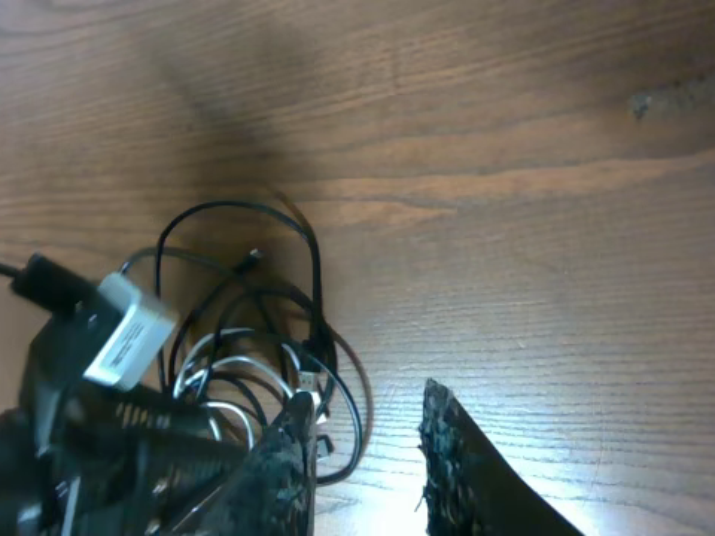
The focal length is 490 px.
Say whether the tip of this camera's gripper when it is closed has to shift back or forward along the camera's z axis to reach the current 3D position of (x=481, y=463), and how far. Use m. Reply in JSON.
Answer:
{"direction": "back", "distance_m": 0.027}

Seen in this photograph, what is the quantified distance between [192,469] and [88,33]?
37.6 centimetres

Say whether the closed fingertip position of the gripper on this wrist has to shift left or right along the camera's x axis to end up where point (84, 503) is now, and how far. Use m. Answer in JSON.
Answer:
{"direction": "left", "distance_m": 0.111}

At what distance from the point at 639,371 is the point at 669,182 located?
100 mm

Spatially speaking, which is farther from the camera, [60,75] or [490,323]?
[60,75]

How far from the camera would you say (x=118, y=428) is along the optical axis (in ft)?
0.723

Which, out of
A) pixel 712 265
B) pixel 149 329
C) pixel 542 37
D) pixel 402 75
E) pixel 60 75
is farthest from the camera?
pixel 60 75

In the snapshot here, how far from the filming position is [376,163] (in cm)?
31.0

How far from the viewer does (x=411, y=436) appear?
0.988ft

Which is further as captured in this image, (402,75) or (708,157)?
(402,75)

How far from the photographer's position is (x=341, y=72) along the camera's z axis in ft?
1.047

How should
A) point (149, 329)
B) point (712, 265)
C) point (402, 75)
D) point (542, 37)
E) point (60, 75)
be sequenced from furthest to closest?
1. point (60, 75)
2. point (402, 75)
3. point (542, 37)
4. point (712, 265)
5. point (149, 329)

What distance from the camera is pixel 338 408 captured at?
32.0 cm

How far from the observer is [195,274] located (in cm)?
36.3

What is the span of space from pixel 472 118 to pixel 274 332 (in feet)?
0.624

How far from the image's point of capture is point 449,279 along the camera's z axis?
293 millimetres

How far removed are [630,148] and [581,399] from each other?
13.9 centimetres

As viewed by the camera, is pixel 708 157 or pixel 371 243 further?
pixel 371 243

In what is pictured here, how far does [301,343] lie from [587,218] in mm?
193

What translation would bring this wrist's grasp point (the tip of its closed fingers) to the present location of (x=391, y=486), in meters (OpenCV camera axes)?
(0.021, 0.104, 0.211)

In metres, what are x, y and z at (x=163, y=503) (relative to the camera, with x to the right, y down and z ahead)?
(-0.089, 0.108, 0.220)

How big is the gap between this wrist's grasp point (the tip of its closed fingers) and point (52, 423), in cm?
17.2

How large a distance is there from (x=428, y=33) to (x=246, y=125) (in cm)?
14.0

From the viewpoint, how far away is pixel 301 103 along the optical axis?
330mm

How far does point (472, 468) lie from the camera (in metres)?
0.067

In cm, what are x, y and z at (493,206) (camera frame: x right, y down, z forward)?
(8.0, -3.6, 28.3)

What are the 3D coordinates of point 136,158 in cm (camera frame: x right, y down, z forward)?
(-17.8, -8.8, 38.7)
